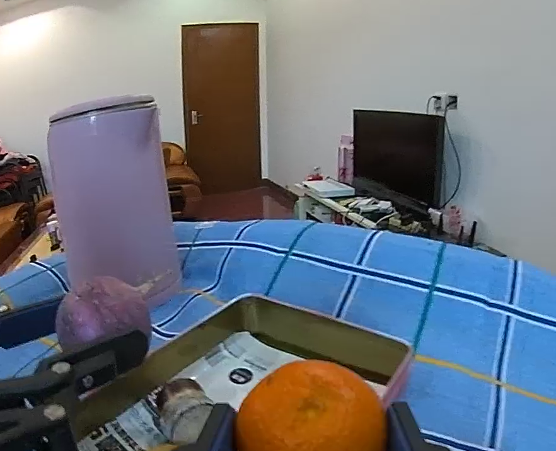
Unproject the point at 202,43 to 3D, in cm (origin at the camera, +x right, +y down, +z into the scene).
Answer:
(-88.0, -215.0, 409.5)

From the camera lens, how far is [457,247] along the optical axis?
36.5 centimetres

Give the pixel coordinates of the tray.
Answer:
[392, 354]

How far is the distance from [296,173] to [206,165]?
126.8 centimetres

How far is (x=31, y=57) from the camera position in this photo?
11.018 feet

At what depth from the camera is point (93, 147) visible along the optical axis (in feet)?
1.134

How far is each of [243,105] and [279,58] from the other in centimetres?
79.2

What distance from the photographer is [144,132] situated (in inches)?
14.44

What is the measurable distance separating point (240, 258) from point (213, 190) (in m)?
4.257

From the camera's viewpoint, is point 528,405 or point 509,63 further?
point 509,63

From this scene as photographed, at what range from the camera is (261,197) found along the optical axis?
14.243ft

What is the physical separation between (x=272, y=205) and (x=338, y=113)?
1.414m

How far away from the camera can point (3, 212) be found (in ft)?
9.729

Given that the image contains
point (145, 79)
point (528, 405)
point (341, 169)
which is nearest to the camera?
point (528, 405)

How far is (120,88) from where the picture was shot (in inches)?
153.37

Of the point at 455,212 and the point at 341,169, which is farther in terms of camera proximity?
the point at 341,169

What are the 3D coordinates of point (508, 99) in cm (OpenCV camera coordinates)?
(92.3, -58.4, 135.3)

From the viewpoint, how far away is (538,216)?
4.152ft
